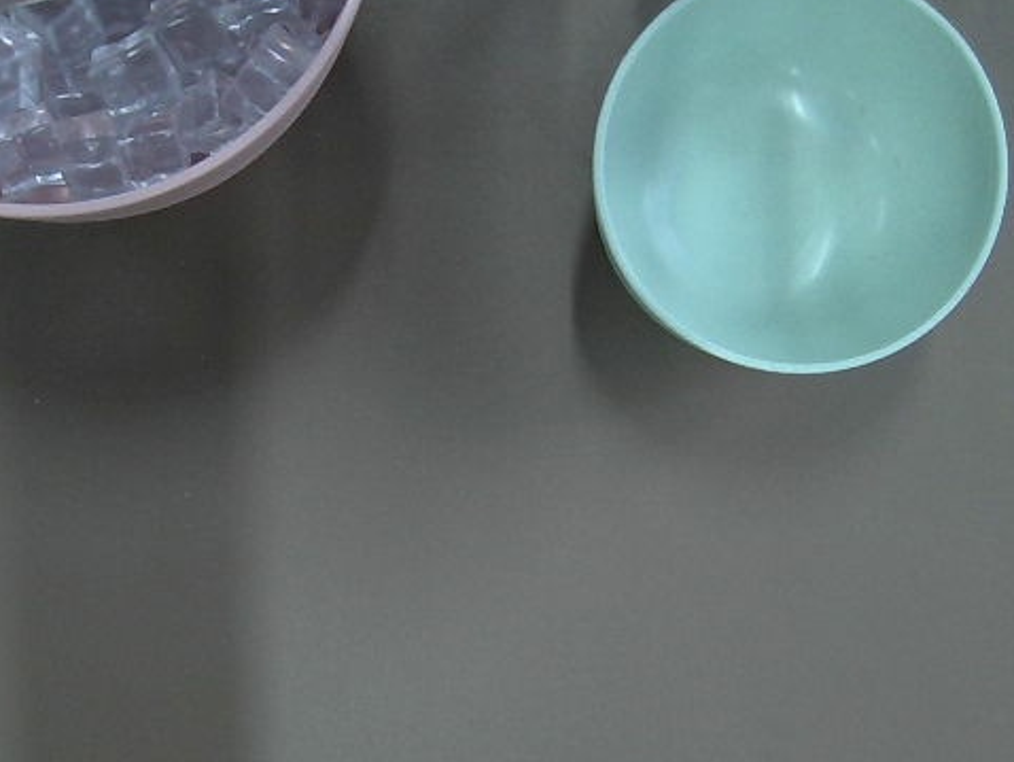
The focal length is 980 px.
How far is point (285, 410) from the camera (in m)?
0.37
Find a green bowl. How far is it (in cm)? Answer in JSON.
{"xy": [800, 136], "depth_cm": 36.3}
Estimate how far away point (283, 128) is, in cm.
29.4
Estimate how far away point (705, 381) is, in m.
0.37
